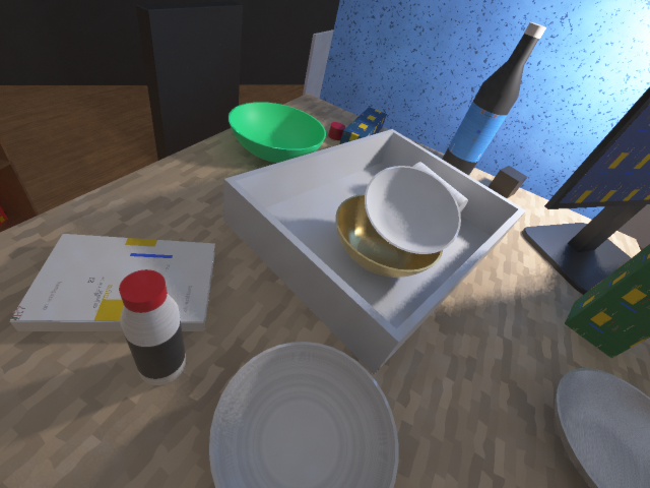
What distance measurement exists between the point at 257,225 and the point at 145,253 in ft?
0.447

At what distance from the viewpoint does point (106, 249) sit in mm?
383

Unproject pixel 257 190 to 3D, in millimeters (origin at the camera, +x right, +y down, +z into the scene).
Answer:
(-100, -79, 483)

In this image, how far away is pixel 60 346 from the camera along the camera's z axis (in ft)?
1.038

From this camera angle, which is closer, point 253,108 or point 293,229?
point 293,229

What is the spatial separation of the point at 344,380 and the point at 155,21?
176.7 centimetres

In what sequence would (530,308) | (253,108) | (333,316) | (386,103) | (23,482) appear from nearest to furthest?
(23,482) → (333,316) → (530,308) → (253,108) → (386,103)

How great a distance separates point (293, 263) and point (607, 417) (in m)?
0.420

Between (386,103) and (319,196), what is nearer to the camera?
(319,196)

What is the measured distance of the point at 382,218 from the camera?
49.0 centimetres

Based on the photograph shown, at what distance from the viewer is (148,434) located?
283 millimetres

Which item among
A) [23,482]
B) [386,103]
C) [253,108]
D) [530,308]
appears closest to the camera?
[23,482]

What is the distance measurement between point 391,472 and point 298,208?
38.0 cm

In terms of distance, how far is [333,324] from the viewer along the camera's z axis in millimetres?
387

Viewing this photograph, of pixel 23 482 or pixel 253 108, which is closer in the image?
pixel 23 482

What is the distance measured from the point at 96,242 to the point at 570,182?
0.596 m

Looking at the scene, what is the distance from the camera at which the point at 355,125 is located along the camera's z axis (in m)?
0.740

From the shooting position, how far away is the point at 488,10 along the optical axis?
0.732m

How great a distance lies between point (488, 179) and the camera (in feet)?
2.590

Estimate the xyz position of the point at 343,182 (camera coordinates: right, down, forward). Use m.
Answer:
(0.036, -0.119, 0.629)

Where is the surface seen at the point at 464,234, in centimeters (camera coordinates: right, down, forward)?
(25.6, -1.8, 59.9)

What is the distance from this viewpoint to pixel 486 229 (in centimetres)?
61.4

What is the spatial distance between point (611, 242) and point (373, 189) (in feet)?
1.892
